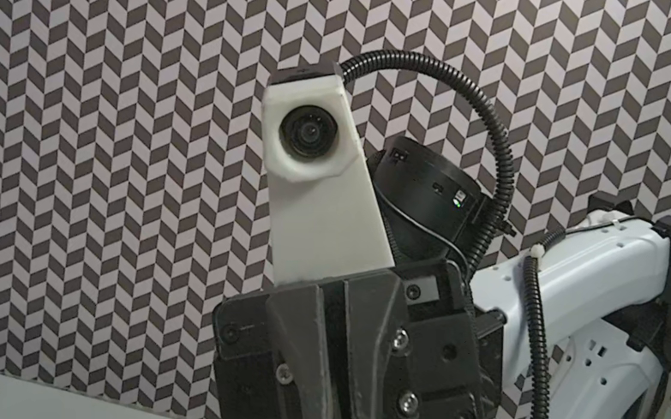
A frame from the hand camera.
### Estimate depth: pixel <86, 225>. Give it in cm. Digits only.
80.2

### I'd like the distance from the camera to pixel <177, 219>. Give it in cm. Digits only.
78.7

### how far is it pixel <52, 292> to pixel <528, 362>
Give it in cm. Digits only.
68.9

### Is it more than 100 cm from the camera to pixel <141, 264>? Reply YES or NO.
NO

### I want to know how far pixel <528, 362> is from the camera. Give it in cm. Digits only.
38.1

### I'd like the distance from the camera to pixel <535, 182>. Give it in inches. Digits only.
28.5

